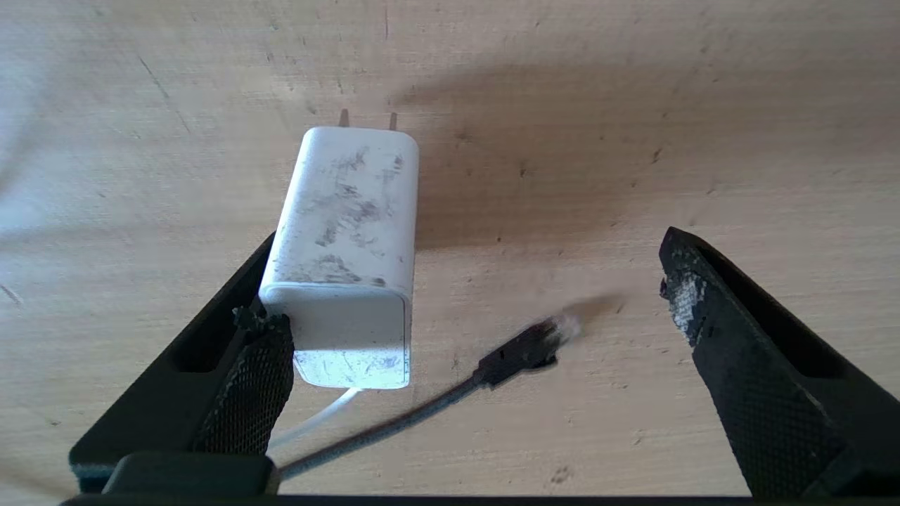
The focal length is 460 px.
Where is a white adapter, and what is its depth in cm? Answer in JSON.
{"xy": [339, 268], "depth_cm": 8.5}
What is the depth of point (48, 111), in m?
0.135
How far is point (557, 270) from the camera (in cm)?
17.6
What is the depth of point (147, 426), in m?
0.062
